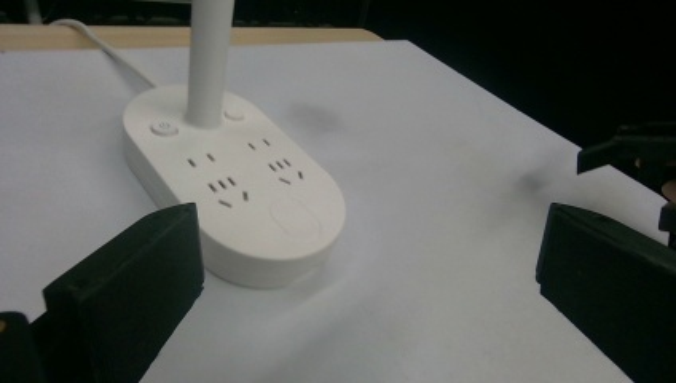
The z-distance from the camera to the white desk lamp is 20.1 centimeters.
